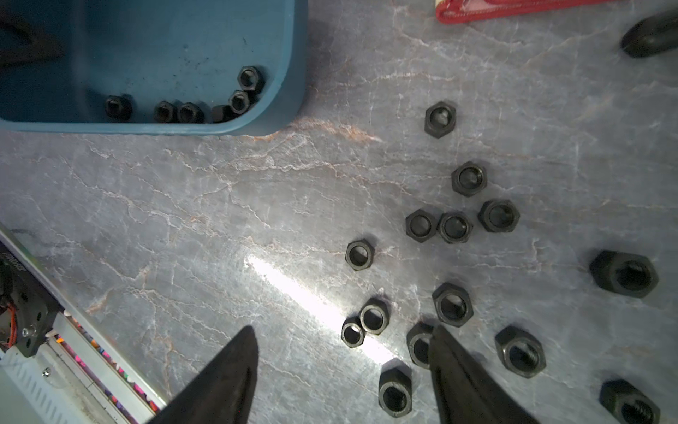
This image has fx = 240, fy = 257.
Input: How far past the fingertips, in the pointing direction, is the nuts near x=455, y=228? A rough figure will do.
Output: 9 cm
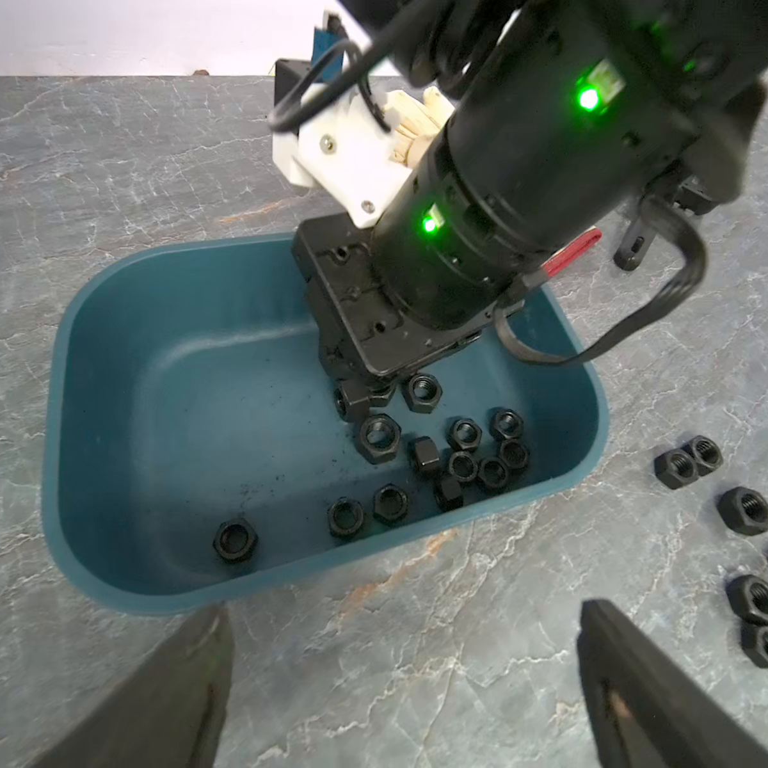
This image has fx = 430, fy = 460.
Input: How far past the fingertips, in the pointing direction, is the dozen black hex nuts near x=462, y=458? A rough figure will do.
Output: 14 cm
